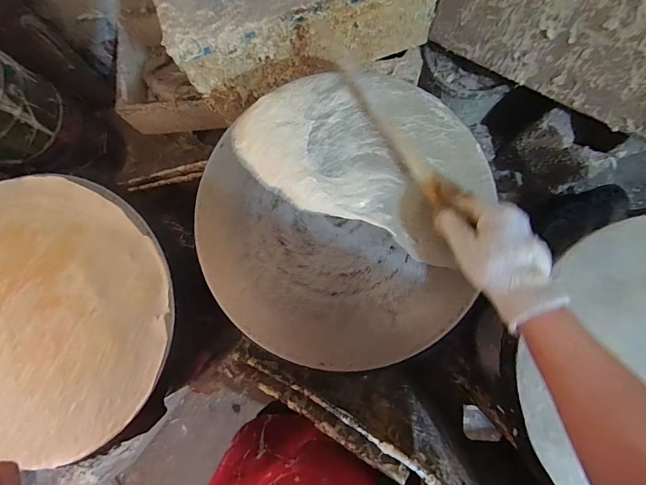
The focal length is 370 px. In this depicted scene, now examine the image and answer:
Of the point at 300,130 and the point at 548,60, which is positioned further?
the point at 548,60

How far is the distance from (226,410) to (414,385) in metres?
0.688

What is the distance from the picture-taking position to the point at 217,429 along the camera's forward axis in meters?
1.317

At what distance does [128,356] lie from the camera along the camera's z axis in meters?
0.482

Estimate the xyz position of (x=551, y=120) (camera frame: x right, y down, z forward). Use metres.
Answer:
(0.585, -0.312, 0.944)

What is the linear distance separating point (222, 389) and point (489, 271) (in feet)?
3.955

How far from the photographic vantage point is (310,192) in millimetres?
457

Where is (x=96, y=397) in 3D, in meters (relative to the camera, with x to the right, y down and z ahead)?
(-0.293, 0.200, 0.476)

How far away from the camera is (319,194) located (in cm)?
45.4

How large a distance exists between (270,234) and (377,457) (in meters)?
0.354

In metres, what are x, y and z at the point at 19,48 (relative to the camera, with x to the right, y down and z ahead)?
(-0.964, -0.617, 1.170)

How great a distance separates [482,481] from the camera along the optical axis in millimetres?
1341

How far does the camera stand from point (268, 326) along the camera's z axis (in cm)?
46.7

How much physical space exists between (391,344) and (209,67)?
1.648 ft

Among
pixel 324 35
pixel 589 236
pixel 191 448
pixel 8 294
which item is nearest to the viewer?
pixel 589 236

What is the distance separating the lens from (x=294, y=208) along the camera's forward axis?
0.470 metres

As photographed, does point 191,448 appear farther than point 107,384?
Yes

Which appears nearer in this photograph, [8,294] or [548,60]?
[8,294]

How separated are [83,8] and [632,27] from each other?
1.453 meters

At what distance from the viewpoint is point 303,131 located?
1.564 feet

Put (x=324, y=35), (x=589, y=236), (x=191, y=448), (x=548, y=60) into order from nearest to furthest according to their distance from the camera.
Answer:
(x=589, y=236) < (x=324, y=35) < (x=548, y=60) < (x=191, y=448)

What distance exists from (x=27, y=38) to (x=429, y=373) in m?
1.594

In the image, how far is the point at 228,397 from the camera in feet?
4.336
